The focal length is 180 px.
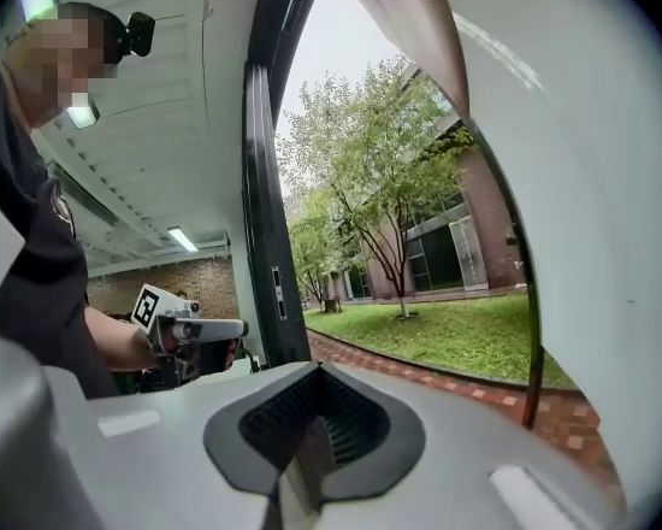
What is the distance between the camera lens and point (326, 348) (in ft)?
11.320

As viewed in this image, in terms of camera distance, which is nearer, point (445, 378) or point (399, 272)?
point (445, 378)

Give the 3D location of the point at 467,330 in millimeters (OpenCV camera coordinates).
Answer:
(2130, 977, 2356)

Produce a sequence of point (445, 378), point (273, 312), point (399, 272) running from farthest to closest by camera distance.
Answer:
1. point (399, 272)
2. point (445, 378)
3. point (273, 312)

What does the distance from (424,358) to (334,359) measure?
4.774 feet

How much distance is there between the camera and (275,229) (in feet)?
1.816

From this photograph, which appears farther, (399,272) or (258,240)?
(399,272)

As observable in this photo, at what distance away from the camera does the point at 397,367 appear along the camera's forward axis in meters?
1.999

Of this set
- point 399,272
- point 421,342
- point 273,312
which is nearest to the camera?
point 273,312

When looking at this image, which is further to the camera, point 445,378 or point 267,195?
point 445,378

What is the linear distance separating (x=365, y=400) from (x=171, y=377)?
0.956 ft

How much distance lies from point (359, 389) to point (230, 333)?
0.210 metres

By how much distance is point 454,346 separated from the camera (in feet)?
6.685

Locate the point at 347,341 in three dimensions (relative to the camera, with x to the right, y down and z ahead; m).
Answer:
(0.340, 1.541, 3.478)

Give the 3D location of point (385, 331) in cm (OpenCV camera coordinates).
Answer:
(111.6, 133.4, 345.3)

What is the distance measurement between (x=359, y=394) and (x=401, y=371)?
7.684 feet

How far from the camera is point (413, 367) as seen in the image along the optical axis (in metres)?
1.894

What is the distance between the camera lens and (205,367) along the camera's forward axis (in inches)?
8.37

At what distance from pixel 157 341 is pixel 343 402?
0.859 ft

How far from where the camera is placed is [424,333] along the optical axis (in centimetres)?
285.2

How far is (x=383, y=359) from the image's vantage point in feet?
7.756

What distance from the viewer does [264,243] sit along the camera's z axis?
20.61 inches

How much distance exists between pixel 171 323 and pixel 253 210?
16.76 inches
